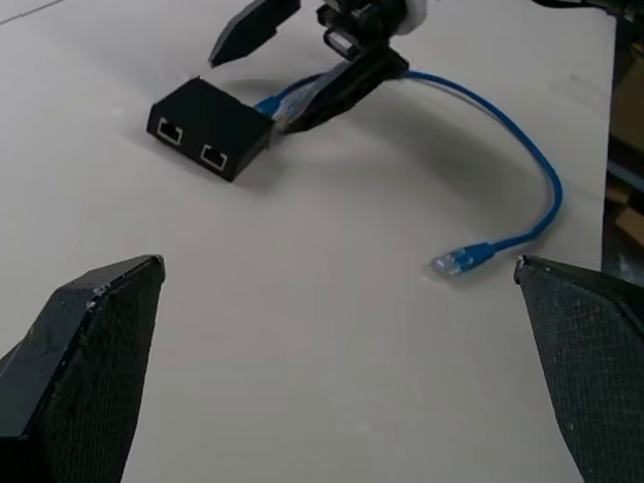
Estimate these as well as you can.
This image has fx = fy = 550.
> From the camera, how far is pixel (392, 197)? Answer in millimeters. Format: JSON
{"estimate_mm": 321}
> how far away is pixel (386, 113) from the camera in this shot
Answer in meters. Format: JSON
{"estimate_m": 0.376}
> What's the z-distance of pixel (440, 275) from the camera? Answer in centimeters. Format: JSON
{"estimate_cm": 29.5}
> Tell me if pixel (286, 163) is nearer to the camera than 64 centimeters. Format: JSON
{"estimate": true}
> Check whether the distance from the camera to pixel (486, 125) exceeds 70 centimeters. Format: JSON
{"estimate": false}
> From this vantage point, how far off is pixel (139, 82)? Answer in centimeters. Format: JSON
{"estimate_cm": 30.9}
